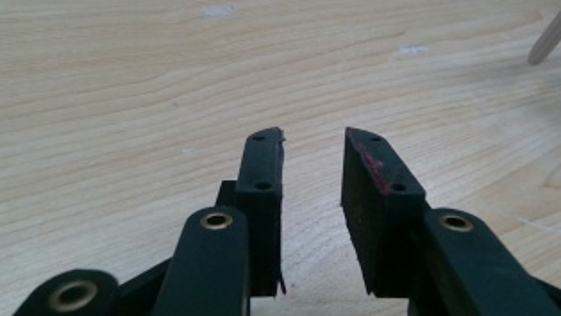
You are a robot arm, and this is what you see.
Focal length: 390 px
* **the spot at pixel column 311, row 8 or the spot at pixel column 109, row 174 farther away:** The spot at pixel column 311, row 8
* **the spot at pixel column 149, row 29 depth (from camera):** 22.4 cm
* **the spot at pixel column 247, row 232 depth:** 7.1 cm
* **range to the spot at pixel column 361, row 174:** 8.8 cm
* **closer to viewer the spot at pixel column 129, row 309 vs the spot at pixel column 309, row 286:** The spot at pixel column 129, row 309
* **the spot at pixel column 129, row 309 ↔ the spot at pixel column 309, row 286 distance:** 7.8 cm
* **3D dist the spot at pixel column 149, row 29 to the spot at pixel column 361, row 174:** 18.4 cm
